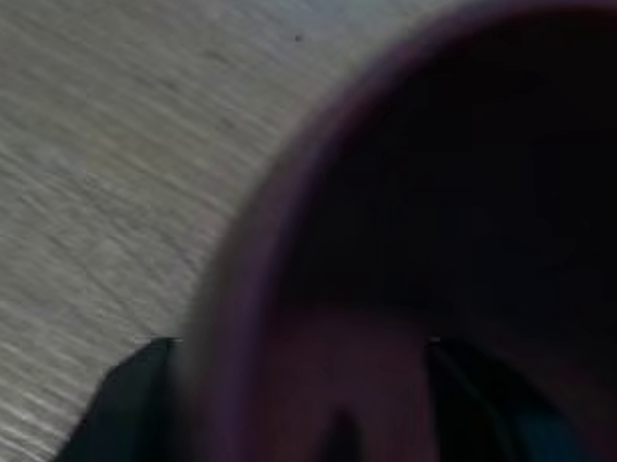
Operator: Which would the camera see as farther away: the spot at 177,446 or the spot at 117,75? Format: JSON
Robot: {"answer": "spot at 117,75"}
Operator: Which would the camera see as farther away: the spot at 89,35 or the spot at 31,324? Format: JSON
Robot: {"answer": "spot at 89,35"}
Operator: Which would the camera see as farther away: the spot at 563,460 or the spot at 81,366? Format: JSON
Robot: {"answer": "spot at 81,366"}
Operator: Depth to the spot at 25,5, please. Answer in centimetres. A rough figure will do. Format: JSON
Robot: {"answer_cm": 14}
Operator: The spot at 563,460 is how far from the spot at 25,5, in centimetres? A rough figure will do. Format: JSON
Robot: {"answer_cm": 12}
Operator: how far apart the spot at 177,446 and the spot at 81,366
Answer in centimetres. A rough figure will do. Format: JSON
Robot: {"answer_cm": 5}
